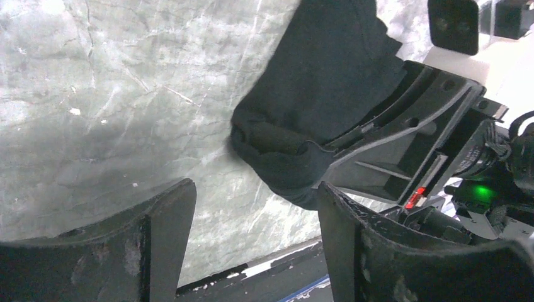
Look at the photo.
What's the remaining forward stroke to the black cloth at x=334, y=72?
about 8.7 centimetres
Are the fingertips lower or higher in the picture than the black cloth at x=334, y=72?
lower
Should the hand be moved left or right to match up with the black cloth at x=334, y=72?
right
